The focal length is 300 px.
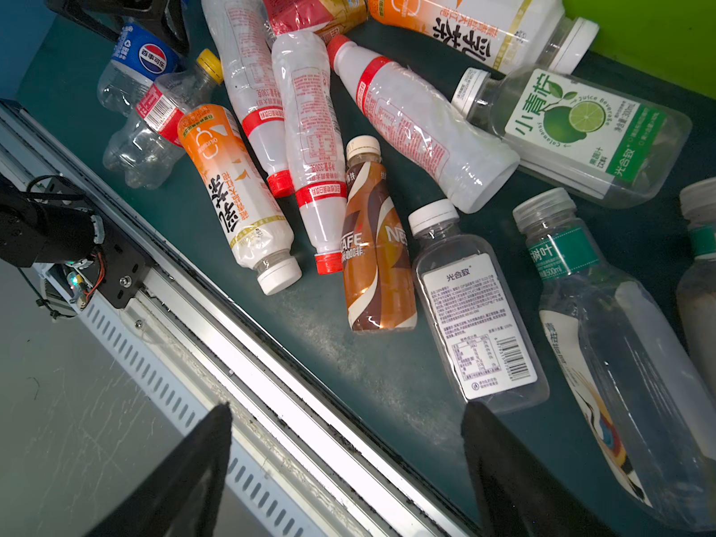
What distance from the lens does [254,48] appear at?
271mm

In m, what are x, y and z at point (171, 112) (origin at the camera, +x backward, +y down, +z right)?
(-0.296, -0.153, -0.195)

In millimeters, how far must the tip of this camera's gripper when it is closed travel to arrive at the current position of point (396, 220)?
188

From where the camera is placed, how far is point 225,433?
93 mm

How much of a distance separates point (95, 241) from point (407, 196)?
1.209 feet

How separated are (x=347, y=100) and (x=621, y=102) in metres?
0.226

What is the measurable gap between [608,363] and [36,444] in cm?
61.3

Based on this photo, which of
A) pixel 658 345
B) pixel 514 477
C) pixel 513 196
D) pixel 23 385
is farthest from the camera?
pixel 23 385

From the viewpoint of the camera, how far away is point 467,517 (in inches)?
10.98

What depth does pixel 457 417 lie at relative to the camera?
0.920 ft

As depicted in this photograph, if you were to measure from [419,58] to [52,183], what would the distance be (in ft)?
1.594

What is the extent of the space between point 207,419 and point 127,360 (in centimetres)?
36.1

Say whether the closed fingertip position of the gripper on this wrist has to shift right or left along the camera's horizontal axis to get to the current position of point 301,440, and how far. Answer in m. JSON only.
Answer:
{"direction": "left", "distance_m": 0.051}

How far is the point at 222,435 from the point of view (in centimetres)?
9.1

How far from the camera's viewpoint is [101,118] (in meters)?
0.382

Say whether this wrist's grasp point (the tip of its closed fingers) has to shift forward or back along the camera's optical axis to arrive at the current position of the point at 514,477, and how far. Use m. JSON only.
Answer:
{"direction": "back", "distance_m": 0.026}

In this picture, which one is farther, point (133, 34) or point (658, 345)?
point (133, 34)

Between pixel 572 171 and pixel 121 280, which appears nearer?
pixel 572 171

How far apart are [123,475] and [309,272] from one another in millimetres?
311

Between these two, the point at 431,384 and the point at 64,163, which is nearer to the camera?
the point at 431,384

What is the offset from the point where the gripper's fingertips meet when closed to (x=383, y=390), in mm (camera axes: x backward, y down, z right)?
(-197, 63, 29)

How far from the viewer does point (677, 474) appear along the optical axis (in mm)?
194

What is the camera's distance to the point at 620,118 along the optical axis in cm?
22.1

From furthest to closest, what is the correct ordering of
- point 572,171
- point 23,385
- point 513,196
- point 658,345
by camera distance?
1. point 23,385
2. point 513,196
3. point 572,171
4. point 658,345

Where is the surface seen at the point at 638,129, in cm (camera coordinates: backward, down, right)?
(-21.8, -9.2, 19.8)

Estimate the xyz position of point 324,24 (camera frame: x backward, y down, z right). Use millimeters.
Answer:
(-271, -217, -32)

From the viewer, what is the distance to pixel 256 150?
0.940 feet
